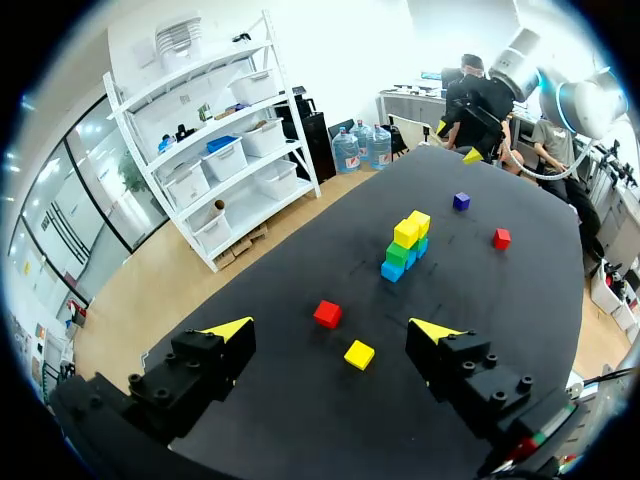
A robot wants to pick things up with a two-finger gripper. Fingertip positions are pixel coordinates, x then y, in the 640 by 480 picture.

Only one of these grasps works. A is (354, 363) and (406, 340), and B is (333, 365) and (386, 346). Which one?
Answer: B

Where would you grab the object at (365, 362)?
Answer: [[345, 348], [375, 366]]

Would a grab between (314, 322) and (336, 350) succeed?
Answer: No

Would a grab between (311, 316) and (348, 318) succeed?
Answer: Yes

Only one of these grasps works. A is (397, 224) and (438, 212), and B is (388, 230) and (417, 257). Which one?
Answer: B

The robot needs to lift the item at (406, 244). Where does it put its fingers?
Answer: [[383, 242], [431, 230]]

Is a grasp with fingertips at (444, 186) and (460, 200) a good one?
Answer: No

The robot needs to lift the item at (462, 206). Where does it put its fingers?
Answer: [[451, 197], [467, 214]]

